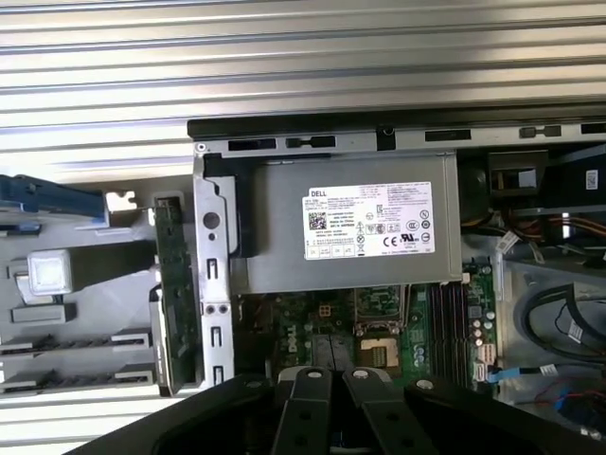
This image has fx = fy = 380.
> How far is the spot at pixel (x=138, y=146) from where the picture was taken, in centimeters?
37.5
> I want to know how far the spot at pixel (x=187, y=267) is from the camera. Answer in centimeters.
35.2
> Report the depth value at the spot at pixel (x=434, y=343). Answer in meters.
0.365
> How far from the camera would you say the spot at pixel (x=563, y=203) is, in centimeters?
26.4
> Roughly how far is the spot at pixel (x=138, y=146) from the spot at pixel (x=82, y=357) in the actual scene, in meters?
0.219
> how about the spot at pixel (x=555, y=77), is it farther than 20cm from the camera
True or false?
true
